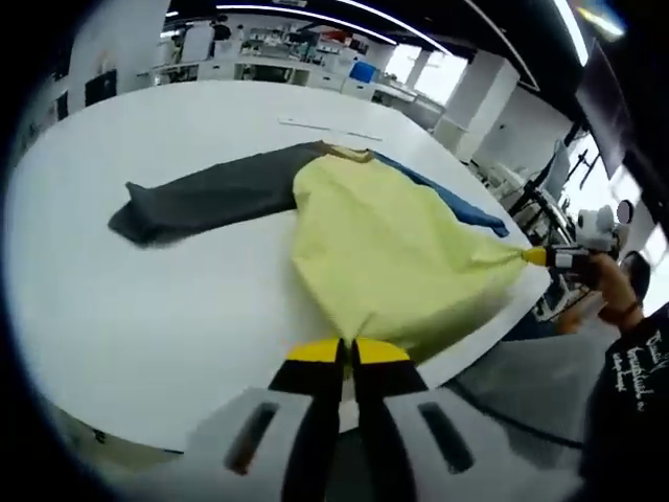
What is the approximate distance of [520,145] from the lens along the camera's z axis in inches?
127.18

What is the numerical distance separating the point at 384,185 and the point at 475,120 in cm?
443.7

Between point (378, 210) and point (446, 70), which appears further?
point (446, 70)

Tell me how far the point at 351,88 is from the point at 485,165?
3.810 meters

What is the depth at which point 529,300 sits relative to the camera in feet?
1.122

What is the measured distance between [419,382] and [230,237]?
22.3 cm

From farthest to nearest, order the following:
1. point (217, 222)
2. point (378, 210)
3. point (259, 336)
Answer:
1. point (378, 210)
2. point (217, 222)
3. point (259, 336)

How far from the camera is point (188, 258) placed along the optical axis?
0.185 meters

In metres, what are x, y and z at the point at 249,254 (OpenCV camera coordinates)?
(-0.099, 0.008, 0.216)

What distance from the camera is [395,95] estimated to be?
243.1 cm

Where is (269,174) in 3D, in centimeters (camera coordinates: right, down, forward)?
(-11.4, -11.0, 30.9)

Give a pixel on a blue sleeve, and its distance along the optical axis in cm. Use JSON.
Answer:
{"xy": [460, 205], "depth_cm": 46.5}

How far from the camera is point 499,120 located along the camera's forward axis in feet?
11.557

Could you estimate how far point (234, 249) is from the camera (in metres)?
0.213

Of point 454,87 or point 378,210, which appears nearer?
point 378,210

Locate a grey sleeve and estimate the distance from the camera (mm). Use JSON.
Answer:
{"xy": [199, 199], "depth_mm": 235}

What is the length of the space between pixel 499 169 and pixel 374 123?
6.503 feet

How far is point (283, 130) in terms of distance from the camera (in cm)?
43.6

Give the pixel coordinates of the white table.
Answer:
(127, 314)

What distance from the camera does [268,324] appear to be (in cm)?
17.8
